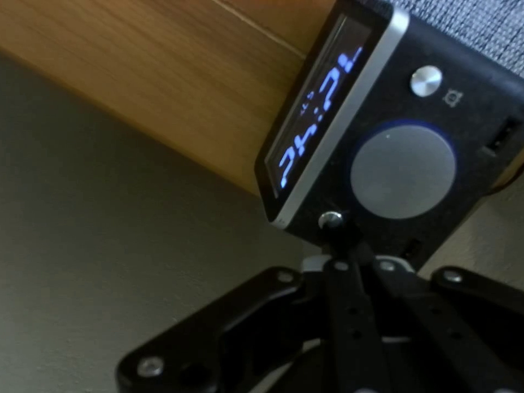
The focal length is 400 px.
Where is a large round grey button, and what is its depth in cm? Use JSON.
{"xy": [402, 170], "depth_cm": 15.4}
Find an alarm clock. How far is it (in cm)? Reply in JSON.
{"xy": [407, 120], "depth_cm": 14.7}
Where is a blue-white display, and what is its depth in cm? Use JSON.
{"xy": [339, 56], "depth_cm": 16.8}
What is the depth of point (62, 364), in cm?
34.7
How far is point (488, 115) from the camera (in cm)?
14.5
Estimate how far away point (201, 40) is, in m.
0.202
